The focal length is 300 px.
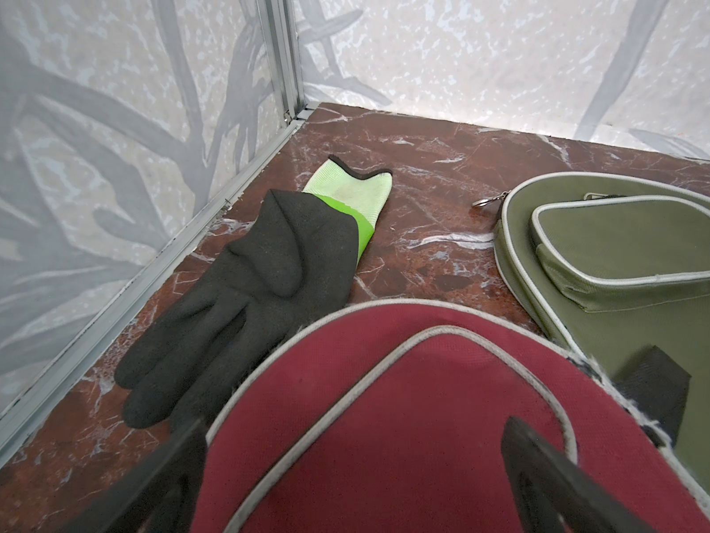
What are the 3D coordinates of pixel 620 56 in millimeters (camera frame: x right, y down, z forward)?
(276, -204, 310)

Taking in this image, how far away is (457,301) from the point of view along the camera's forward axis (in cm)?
21.3

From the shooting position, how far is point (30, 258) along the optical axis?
212 mm

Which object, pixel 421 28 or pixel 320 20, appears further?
pixel 320 20

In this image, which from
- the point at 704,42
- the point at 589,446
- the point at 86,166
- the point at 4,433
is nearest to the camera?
the point at 589,446

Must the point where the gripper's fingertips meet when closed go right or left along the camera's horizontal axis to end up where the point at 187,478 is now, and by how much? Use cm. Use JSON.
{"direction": "left", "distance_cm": 4.8}

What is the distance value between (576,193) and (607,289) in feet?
0.33

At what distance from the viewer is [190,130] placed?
12.31 inches

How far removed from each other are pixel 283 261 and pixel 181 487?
0.14m

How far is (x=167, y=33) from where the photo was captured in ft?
0.87

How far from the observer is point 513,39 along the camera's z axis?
32.8cm

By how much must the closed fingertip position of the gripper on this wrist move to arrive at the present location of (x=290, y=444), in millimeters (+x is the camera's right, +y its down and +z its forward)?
(-26, 19, 27)

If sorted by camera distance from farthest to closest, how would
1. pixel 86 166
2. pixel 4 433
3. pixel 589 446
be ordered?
1. pixel 86 166
2. pixel 4 433
3. pixel 589 446

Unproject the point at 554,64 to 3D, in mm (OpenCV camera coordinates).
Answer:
(221, -210, 331)

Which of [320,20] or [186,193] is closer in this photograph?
[186,193]

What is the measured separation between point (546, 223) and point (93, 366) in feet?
1.06

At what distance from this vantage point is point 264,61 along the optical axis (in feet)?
1.28

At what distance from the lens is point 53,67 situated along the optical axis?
0.657ft

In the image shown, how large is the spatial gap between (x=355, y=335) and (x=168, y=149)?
272mm

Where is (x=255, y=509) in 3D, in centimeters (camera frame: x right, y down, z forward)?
(-3.7, 8.3, 10.9)

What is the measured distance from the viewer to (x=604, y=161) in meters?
0.32

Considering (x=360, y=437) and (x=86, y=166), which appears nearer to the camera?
(x=360, y=437)

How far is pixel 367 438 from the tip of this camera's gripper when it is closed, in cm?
3.4

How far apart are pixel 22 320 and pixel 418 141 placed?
0.38m

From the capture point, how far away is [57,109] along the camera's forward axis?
207 millimetres

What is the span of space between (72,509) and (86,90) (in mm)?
253

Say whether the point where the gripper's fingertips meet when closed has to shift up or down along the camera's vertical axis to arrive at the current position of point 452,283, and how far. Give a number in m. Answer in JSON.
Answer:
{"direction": "up", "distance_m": 0.038}
